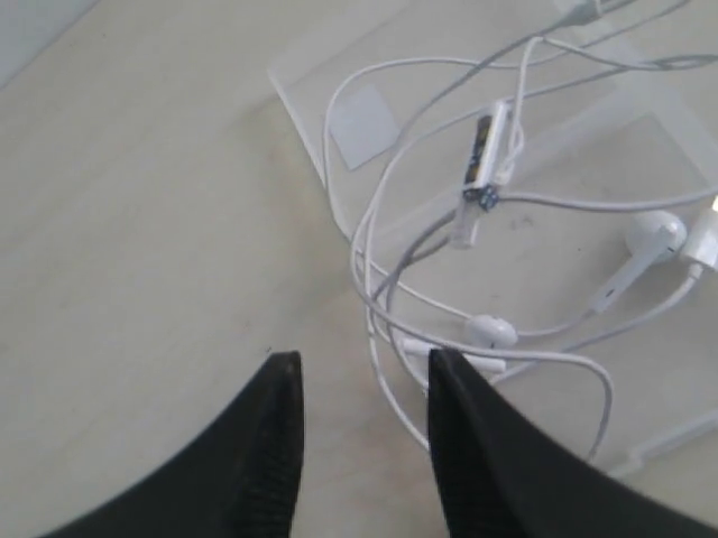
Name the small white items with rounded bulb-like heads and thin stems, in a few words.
A pair of earbuds

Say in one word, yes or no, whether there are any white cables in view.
Yes

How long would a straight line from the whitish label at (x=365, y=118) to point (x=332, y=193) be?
35 mm.

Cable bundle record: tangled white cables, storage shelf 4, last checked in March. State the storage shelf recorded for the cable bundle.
The cable bundle is recorded on storage shelf 4.

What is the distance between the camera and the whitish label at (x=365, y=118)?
229 mm.

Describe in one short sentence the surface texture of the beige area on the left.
It looks smooth and mostly plain, with a few faint small specks.

